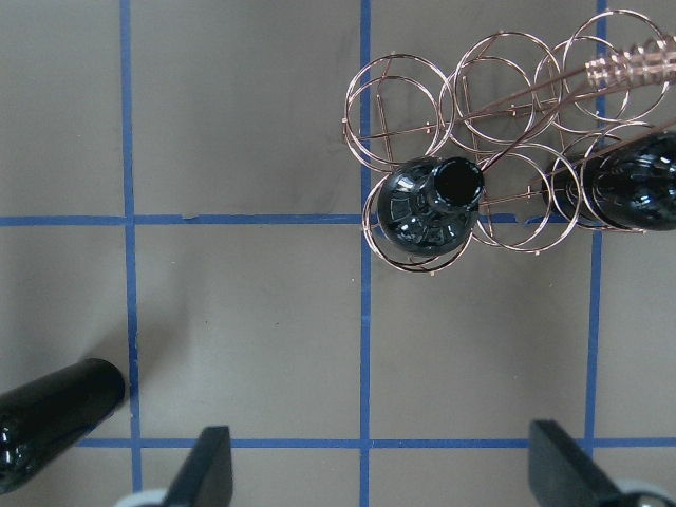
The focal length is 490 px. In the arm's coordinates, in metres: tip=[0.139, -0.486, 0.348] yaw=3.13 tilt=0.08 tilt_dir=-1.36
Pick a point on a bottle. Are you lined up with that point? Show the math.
Bottle: at (418, 224)
Going straight down, the gripper lands at: (359, 303)
Gap right in the picture ≈ 0.037 m
Gap up in the picture ≈ 0.074 m
Picture right, in the arm's axes = (cos(yaw), sin(yaw)) = (cos(3.13), sin(3.13)) = (-1.000, 0.012)
Picture up, in the arm's axes = (-sin(yaw), cos(yaw)) = (-0.012, -1.000)
Move = gap right · picture right + gap up · picture up = 0.037 · (-1.000, 0.012) + 0.074 · (-0.012, -1.000) = (-0.038, -0.074) m
Goal = tip + move = (0.139, -0.486) + (-0.038, -0.074) = (0.101, -0.560) m
Distance to move = √((-0.038)² + (-0.074)²) = 0.083 m
Lined up (within 0.02 m)? 0.083 ≥ 0.02, so no
